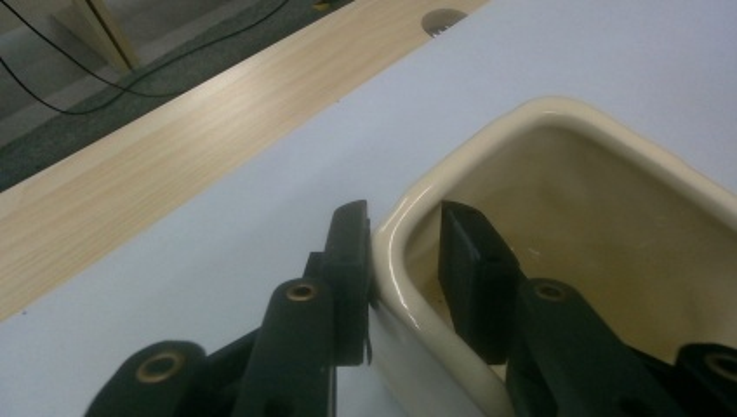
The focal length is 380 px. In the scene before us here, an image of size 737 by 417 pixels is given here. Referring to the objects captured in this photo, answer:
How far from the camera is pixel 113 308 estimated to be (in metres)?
0.179

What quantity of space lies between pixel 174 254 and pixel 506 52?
10.49 inches

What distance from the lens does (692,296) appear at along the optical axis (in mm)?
87

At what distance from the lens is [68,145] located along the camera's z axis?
41.86 inches

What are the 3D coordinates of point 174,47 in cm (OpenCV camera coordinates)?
(-66.9, -55.5, 128.9)

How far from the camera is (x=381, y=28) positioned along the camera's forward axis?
0.330m

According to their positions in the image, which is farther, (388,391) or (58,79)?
(58,79)

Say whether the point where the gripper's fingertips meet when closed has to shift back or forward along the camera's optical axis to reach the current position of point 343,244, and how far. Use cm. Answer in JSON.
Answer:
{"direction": "back", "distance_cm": 3.1}

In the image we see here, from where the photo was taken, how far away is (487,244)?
0.078m

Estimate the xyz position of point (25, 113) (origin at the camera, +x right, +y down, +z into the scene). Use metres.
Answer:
(-1.019, -0.282, 1.110)

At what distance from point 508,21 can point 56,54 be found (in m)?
1.522

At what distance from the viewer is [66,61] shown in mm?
1227

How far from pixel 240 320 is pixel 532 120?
0.503ft

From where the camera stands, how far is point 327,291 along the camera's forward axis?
69mm

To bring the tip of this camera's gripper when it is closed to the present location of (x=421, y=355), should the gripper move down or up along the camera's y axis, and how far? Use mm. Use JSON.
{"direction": "down", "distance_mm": 20}

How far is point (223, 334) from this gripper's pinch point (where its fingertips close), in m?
0.111

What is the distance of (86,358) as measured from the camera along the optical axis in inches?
6.60

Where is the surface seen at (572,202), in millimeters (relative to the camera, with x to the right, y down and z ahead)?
(54, -2, 100)

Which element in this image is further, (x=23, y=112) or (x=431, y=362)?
(x=23, y=112)

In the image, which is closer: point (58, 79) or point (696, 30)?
point (696, 30)

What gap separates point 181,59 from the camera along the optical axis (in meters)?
1.262

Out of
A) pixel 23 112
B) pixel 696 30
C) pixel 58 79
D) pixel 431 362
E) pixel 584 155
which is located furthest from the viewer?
pixel 58 79

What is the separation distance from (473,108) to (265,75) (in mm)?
161

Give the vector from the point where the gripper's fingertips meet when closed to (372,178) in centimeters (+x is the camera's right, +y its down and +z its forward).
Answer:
(-0.7, -2.6, 10.9)

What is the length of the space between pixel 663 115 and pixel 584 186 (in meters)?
0.227

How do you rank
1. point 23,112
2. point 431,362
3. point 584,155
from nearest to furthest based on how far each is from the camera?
point 431,362, point 584,155, point 23,112

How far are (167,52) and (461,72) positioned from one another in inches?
52.13
